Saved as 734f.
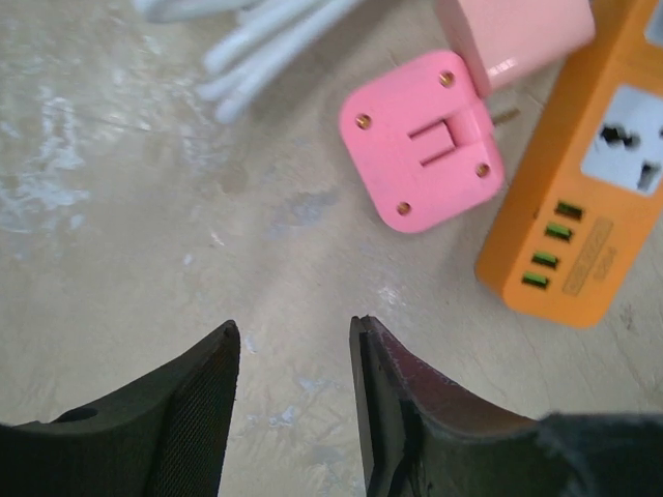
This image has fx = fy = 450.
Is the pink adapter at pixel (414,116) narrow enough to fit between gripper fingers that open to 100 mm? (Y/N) Y.
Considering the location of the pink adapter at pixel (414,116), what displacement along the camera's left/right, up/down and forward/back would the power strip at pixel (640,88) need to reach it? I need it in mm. 80 mm to the left / 6 mm down / 15 mm forward.
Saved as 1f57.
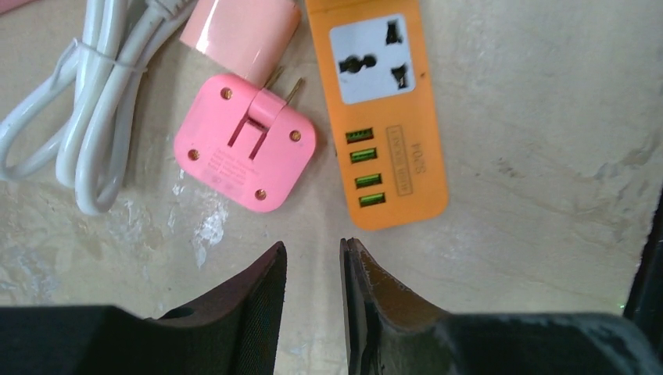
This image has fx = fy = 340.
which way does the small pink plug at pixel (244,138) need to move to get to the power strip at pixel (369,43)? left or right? Right.
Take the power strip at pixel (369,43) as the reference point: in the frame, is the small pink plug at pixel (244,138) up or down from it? Down.
